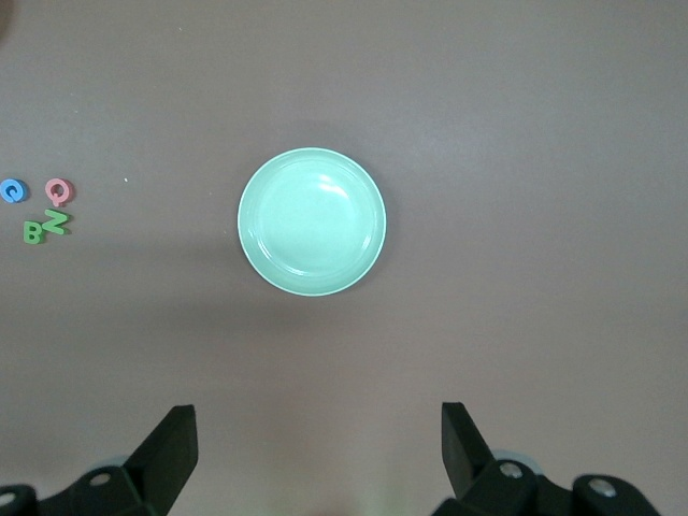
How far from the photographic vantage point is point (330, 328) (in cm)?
60.4

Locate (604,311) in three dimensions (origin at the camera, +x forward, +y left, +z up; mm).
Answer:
(595, -372, -74)

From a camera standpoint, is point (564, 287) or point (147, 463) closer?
point (147, 463)

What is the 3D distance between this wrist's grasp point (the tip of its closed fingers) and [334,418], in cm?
49.7

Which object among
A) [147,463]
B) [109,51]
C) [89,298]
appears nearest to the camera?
[147,463]

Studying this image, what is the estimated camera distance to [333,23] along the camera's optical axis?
0.537m

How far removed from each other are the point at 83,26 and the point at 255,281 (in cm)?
40.3

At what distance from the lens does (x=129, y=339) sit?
2.001 ft

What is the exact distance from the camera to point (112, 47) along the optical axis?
54.4cm

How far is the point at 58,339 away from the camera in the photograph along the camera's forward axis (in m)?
0.611

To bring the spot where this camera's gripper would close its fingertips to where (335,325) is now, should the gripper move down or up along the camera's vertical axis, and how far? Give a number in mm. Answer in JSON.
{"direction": "down", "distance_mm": 35}

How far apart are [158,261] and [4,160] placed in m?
0.248

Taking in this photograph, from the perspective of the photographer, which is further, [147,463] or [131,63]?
[131,63]

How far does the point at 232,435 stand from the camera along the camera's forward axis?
633 millimetres

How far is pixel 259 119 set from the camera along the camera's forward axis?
21.95 inches

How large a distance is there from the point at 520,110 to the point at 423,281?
26.4 cm

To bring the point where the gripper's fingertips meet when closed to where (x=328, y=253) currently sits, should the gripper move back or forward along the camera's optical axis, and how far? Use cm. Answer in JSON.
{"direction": "forward", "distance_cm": 41.7}

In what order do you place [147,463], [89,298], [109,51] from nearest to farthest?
[147,463] < [109,51] < [89,298]

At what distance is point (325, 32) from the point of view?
1.768 feet

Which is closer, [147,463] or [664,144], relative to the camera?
[147,463]

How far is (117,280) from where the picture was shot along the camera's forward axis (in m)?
0.596

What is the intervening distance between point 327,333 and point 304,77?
1.161ft

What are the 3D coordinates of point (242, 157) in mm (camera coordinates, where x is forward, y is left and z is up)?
(566, 142, 139)

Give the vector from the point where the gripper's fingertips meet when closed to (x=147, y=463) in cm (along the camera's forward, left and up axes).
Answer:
(-5.1, 4.4, 0.4)

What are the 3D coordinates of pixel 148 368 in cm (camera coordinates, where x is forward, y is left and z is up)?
(61.7, 29.5, -16.2)

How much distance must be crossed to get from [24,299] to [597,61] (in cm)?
86.2

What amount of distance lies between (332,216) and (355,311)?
0.457 feet
